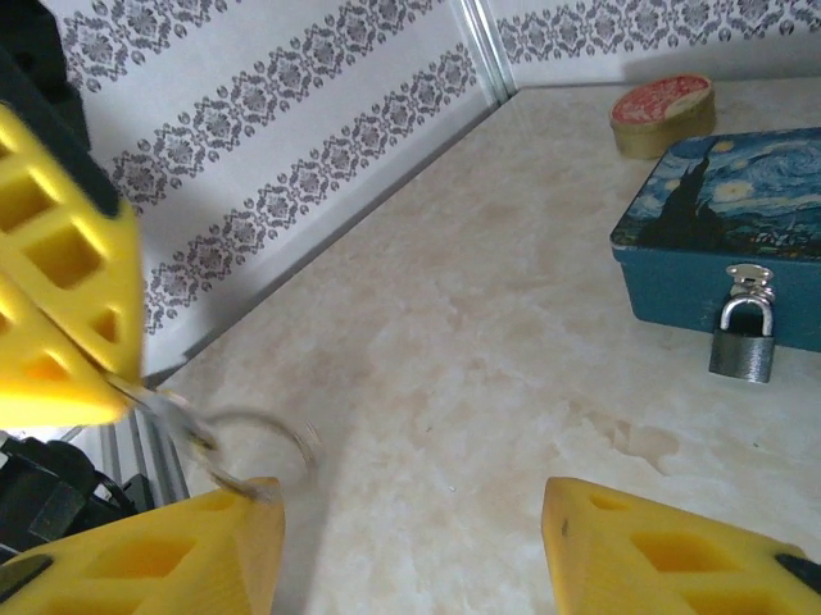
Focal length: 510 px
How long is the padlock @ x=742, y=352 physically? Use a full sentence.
The physical length of the padlock @ x=742, y=352 comes to roughly 5.0 cm.
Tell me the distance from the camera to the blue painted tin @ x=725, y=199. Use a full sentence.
In this image, the depth of the blue painted tin @ x=725, y=199 is roughly 31.8 cm.
